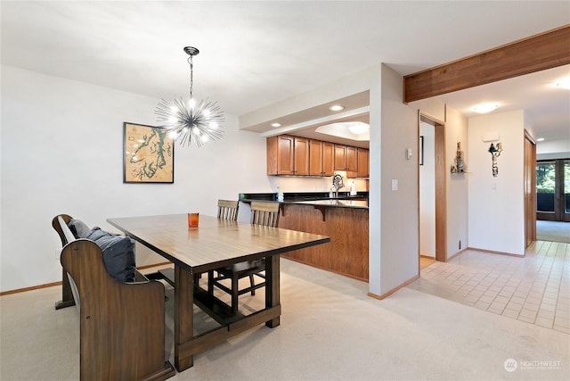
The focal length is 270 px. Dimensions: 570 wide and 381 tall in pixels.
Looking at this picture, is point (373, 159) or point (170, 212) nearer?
point (373, 159)

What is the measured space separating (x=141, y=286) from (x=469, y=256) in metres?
4.66

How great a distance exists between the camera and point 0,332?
2086 mm

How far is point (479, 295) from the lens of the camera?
274cm

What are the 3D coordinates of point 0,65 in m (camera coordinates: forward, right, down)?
(2.74, -2.92, -1.28)

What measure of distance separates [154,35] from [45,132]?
1893mm

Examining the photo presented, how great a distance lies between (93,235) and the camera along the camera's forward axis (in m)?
1.74

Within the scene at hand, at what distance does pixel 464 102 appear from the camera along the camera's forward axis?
3783mm

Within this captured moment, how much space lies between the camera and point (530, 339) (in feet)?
6.43

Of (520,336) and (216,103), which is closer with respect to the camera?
(520,336)

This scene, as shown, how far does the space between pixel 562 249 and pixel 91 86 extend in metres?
7.75

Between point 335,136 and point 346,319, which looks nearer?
point 346,319

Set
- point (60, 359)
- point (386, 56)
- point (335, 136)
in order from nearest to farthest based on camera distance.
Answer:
point (60, 359)
point (386, 56)
point (335, 136)

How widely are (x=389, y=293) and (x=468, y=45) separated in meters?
2.43

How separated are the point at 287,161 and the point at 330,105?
1.84 metres

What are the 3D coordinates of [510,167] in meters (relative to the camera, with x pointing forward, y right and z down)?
(4.26, 3.60, -0.37)

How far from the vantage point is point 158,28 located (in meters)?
2.09

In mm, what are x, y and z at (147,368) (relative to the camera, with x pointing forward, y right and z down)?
(1555, -802, 1038)

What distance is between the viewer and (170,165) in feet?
12.7

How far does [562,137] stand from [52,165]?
10.1 meters

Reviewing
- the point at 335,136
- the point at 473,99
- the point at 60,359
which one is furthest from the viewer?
the point at 335,136

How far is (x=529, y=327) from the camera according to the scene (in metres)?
2.13

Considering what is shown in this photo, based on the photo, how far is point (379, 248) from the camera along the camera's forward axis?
266cm
